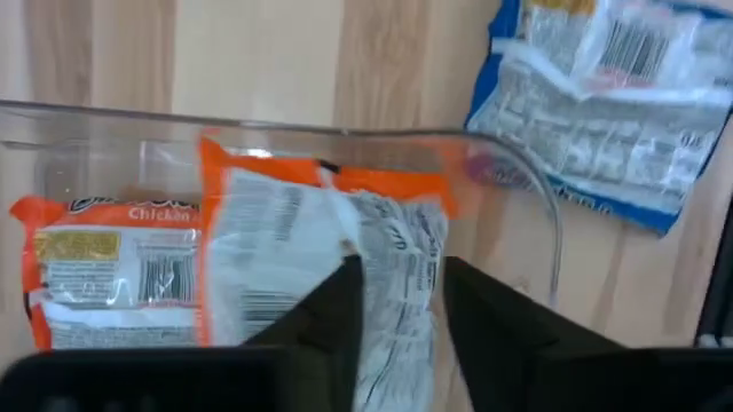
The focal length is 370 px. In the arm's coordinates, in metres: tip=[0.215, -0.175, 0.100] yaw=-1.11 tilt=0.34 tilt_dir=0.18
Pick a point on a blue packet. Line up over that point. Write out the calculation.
Blue packet: pixel (604, 89)
Going straight down, the gripper lands at: (383, 251)
Gap right in the image ~ 0.110 m
Gap up in the image ~ 0.075 m
Image right, in the arm's axes = (cos(yaw), sin(yaw)) = (cos(-1.11), sin(-1.11)) = (0.445, -0.896)
Image up, in the arm's axes = (-sin(yaw), cos(yaw)) = (0.896, 0.445)
Move = gap right * image right + gap up * image up = 0.110 * (0.445, -0.896) + 0.075 * (0.896, 0.445) = (0.116, -0.065) m
Goal = tip + move = (0.215, -0.175) + (0.116, -0.065) = (0.331, -0.240) m
Distance to move = sqrt(0.116**2 + (-0.065)**2) = 0.133 m
Lined up before moving (within 0.02 m)? 0.133 >= 0.02, so no
